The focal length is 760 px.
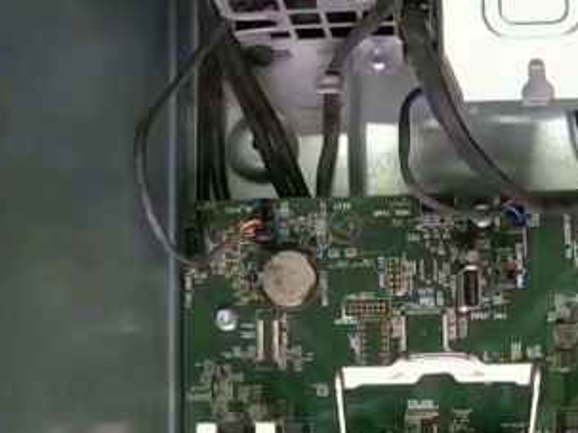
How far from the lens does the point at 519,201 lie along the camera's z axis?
242 mm

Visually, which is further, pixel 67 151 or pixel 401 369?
pixel 401 369

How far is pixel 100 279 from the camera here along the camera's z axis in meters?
0.218

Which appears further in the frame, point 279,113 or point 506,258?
point 279,113

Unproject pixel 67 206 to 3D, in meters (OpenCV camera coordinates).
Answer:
(-0.055, -0.002, 0.198)

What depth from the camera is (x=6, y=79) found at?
0.523 ft

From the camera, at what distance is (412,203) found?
276 millimetres

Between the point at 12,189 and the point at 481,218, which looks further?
the point at 481,218

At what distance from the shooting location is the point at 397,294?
271 mm

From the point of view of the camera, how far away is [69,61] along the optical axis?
20.1 cm

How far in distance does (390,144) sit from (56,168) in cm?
14.3

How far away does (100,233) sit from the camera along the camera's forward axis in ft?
0.719

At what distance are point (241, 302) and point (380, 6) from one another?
0.378ft

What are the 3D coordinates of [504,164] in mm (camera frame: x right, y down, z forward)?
(83, -20, 287)

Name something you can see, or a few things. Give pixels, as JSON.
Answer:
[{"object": "cpu cover", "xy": [437, 382]}]

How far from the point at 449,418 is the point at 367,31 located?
143 millimetres

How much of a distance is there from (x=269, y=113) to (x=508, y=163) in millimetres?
94

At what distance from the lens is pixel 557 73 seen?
0.193m
